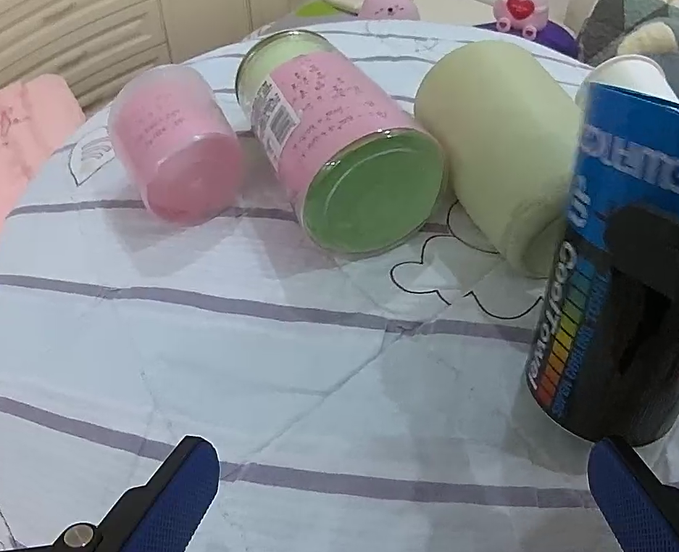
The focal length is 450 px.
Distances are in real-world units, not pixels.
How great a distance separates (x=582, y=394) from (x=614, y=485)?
0.042 meters

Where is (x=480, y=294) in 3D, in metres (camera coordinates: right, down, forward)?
(0.060, 0.007, 0.184)

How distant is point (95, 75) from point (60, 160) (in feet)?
5.334

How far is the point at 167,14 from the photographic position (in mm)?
1526

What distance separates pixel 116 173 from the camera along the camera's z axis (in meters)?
0.259

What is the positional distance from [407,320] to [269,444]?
73 millimetres

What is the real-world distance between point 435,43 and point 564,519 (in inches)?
14.97

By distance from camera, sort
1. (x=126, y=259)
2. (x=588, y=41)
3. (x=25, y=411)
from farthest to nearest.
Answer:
(x=588, y=41) > (x=126, y=259) > (x=25, y=411)

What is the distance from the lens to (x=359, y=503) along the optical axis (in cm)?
13.2

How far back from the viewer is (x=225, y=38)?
5.764 ft

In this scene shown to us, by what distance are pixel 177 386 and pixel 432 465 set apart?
0.101 meters

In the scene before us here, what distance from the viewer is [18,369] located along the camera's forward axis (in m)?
0.172

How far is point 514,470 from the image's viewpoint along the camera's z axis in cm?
13.4

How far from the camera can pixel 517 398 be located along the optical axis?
0.152 m

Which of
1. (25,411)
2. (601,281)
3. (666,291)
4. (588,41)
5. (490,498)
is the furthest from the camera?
(588,41)

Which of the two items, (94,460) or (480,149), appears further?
(480,149)

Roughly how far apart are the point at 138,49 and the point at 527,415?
76.56 inches

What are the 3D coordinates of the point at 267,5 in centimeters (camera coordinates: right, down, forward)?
(-36.7, -123.1, 175.9)

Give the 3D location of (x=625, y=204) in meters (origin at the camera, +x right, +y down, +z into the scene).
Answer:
(0.069, -0.019, 0.092)

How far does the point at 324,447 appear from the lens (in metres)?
0.146

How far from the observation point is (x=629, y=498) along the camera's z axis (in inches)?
2.84

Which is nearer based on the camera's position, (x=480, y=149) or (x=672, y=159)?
(x=672, y=159)

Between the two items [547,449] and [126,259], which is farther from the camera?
[126,259]
